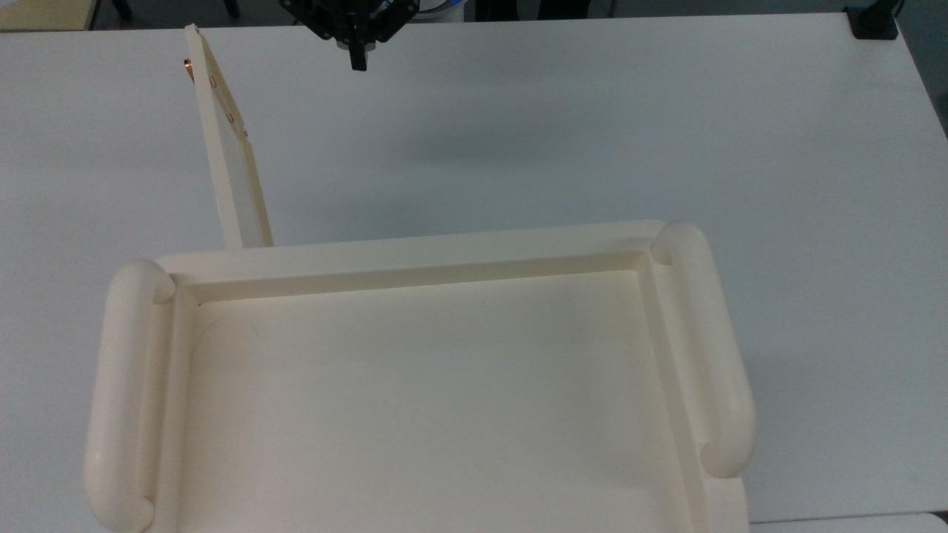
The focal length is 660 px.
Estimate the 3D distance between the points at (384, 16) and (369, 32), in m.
0.024
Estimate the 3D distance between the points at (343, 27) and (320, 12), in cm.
3.6
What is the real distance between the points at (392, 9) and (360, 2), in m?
0.039
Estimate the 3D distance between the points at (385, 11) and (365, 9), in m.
0.039
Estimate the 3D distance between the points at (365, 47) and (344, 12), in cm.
5.2
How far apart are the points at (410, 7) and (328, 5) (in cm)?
7.3
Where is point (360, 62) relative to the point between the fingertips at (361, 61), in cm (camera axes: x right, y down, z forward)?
-0.1, 0.1, 0.0
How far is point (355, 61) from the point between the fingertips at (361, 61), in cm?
1.7
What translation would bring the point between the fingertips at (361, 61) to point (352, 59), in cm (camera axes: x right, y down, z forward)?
-0.5, 0.4, -1.9
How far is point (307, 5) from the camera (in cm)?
61.1
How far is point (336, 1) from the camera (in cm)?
58.7
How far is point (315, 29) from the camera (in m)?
0.627
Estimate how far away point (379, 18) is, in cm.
63.8
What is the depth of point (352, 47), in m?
0.651
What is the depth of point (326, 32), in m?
0.630
